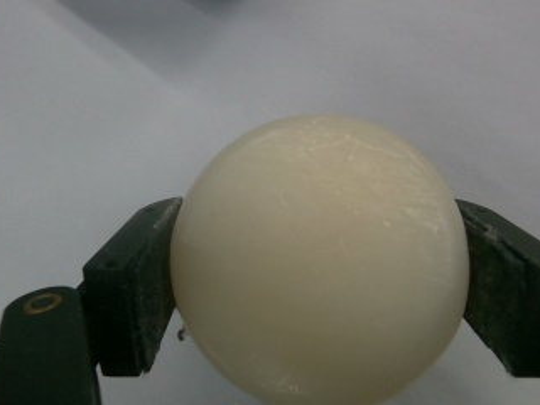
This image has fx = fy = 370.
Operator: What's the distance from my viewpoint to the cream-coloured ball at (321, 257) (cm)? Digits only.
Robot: 7.6
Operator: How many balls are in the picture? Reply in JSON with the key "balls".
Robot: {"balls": 1}
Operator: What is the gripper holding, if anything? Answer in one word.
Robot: Ball
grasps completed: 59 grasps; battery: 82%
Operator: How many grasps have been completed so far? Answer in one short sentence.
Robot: So far, 59 grasps have been completed.
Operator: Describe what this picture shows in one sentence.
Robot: A smooth, cream-coloured ball with light scuff marks is held between two dark gripper fingers above a plain pale surface.
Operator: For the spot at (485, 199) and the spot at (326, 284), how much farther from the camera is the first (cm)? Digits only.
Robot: 5.7
